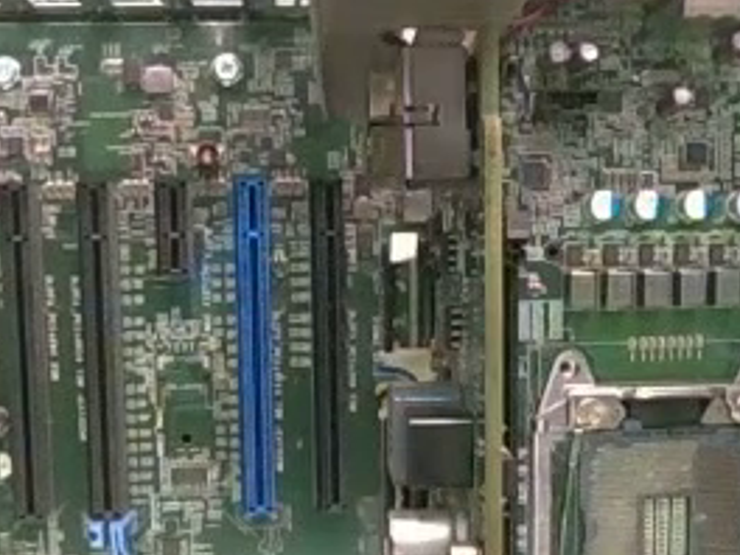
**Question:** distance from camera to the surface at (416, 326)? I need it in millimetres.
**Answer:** 302 millimetres

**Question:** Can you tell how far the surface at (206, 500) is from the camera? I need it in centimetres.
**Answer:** 30.0 centimetres

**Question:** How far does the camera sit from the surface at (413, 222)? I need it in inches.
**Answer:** 12.0 inches

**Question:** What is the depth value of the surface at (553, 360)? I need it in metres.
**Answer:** 0.310 metres

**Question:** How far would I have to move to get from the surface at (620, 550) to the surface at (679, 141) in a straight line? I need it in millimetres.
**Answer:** 116 millimetres

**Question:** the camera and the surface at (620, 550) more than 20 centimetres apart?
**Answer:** Yes

